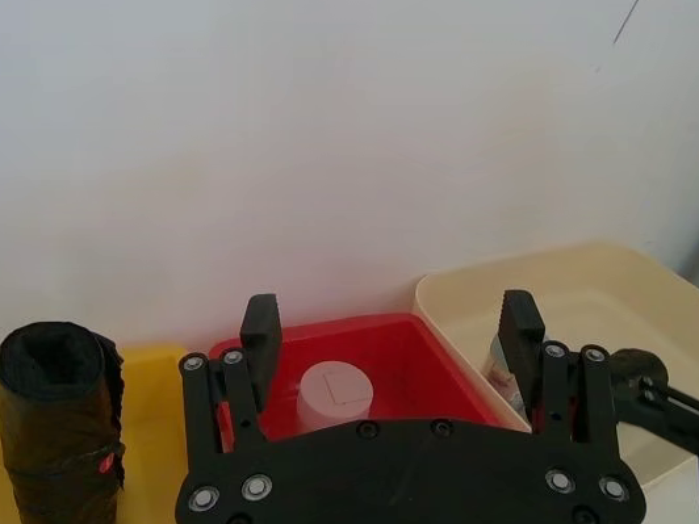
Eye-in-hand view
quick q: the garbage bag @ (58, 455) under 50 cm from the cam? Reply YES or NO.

YES

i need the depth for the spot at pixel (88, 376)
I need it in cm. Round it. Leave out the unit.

23

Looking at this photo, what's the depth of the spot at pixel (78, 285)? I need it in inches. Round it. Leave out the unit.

12

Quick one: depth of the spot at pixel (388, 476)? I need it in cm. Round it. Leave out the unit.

10

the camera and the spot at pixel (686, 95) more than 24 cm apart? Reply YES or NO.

YES

